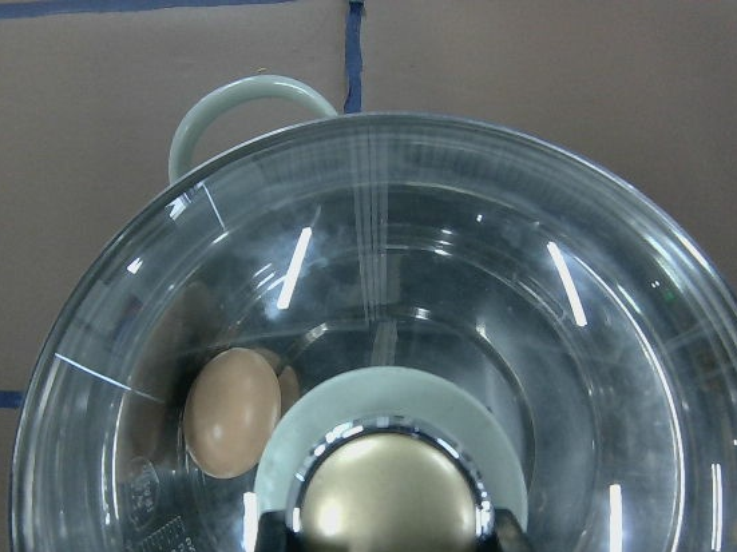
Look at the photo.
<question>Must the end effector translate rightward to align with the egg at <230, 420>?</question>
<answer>No.</answer>
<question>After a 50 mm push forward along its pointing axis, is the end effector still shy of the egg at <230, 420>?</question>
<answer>Yes.</answer>
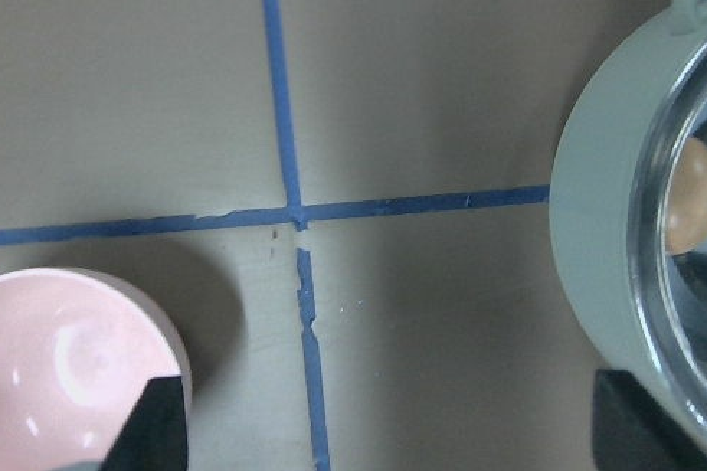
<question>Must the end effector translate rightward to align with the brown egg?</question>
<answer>Yes.</answer>
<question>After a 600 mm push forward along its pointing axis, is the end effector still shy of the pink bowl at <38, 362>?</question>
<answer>No.</answer>
